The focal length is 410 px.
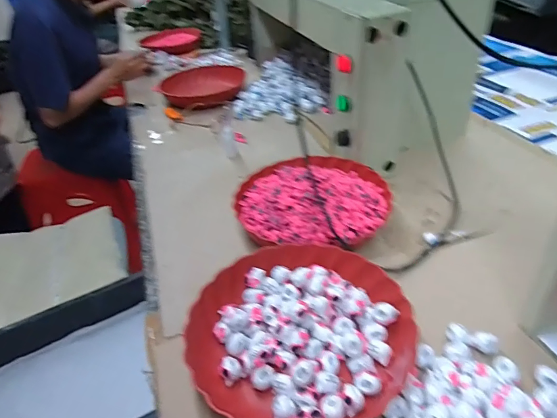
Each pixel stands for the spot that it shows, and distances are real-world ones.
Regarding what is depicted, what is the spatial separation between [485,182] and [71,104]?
3.926 ft

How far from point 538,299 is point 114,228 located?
97.2cm

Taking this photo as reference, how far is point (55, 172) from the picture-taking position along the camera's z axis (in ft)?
5.052

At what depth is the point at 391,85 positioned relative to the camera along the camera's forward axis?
0.654m

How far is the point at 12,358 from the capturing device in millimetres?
772

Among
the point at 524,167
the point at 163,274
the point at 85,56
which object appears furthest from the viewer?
the point at 85,56

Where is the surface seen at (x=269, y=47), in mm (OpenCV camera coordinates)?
(-28, -497, 1259)

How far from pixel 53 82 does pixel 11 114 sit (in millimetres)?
499

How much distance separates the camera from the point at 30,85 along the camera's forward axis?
1296 millimetres

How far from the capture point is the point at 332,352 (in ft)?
1.477

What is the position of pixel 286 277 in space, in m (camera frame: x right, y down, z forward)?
(0.011, 0.090, 0.537)

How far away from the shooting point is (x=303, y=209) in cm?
60.6

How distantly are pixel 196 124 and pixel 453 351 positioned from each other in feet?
2.629

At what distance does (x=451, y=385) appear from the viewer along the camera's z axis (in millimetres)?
392

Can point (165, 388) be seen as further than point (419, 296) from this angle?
No

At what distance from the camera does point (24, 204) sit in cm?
144.4

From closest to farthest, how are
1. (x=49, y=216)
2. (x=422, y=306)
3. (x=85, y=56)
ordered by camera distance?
(x=422, y=306), (x=85, y=56), (x=49, y=216)

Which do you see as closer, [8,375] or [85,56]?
[8,375]

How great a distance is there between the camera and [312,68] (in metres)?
1.155

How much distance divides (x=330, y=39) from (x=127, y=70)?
0.891 m

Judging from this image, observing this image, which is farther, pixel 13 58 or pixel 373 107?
pixel 13 58

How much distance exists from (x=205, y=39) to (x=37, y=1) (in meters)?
0.621

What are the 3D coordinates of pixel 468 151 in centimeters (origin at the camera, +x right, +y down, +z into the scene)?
(36.8, -11.0, 79.3)
